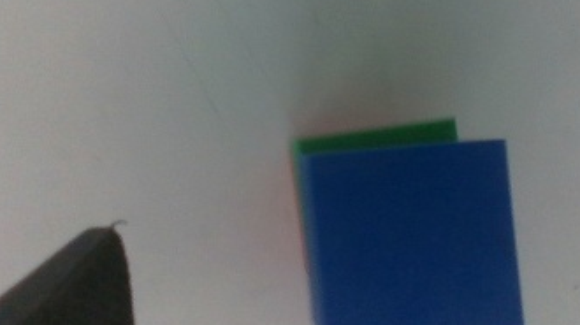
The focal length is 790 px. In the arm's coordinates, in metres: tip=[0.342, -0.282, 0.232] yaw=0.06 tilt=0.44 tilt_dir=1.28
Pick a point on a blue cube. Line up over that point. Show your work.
Blue cube: at (413, 248)
Spot straight below the gripper: (313, 207)
Gap right in the picture ≈ 0.026 m
Gap up in the picture ≈ -0.012 m
Picture right, in the arm's axes = (cos(yaw), sin(yaw)) = (cos(0.06), sin(0.06)) = (0.998, 0.060)
Picture up, in the arm's axes = (-sin(yaw), cos(yaw)) = (-0.060, 0.998)
Move = gap right × picture right + gap up × picture up = 0.026 × (0.998, 0.060) + (-0.012) × (-0.060, 0.998) = (0.027, -0.010) m
Target = tip + move = (0.342, -0.282) + (0.027, -0.010) = (0.369, -0.292) m
Distance to move = √(0.027² + (-0.010)²) = 0.029 m
Lined up before the move (within 0.02 m)? 0.029 ≥ 0.02, so no
